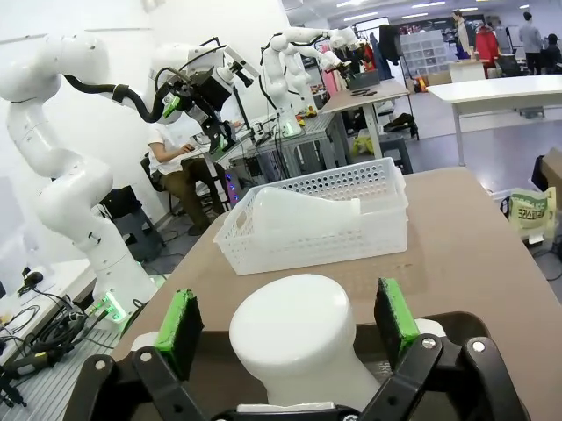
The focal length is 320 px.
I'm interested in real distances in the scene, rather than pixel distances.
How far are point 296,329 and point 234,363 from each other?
25.5 cm

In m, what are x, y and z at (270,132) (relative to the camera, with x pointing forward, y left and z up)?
(2.285, 0.085, 0.629)

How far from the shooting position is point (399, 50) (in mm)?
3386

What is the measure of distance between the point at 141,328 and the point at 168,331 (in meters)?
0.408

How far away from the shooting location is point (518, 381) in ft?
0.631

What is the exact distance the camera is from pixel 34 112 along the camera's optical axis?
0.572 metres

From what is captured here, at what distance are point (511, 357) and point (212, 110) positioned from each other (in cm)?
52.2

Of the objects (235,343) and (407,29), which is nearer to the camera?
(235,343)

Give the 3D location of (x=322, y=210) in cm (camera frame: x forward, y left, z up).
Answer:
(48.7, -6.3, 1.3)

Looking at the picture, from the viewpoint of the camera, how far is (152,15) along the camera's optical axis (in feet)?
11.296

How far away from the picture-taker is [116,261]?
2.300 ft

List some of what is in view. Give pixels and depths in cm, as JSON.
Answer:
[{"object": "flask", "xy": [303, 215], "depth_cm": 48.6}]

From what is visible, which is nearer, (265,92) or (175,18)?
(265,92)

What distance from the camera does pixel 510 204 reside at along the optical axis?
4.318ft

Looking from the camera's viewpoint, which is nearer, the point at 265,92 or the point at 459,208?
the point at 459,208

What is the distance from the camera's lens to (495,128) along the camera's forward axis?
3125 millimetres

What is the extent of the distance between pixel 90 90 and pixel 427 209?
2.405ft

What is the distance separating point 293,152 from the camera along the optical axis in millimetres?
2158
